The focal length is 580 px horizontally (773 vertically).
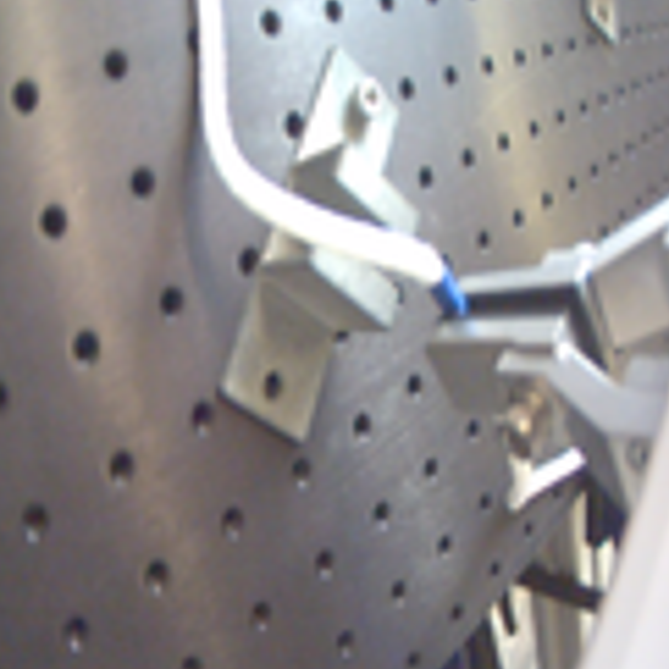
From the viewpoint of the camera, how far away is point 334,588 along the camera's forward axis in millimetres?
177

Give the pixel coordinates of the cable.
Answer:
[251,179]

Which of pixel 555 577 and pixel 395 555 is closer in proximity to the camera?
pixel 395 555

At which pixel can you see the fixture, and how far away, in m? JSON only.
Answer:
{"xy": [317, 301], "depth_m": 0.156}

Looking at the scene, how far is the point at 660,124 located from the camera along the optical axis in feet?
1.081

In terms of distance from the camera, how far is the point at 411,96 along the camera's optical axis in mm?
195

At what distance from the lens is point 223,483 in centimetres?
15.4

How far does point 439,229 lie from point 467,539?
89 mm

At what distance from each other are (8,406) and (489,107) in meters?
0.187

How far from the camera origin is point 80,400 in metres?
0.131

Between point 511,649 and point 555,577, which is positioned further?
point 511,649

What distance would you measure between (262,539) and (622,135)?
25.7 centimetres

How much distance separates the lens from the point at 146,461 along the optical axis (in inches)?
5.56

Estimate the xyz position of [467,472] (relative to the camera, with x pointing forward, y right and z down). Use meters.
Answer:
(0.213, 0.050, 0.039)

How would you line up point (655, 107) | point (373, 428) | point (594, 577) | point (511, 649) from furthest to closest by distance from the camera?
1. point (511, 649)
2. point (655, 107)
3. point (594, 577)
4. point (373, 428)

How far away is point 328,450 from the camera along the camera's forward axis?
175mm

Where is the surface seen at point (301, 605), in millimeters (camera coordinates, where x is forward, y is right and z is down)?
(169, -10, 62)

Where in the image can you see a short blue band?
[450, 290]

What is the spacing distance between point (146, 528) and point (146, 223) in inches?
2.30

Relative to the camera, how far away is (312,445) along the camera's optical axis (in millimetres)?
171
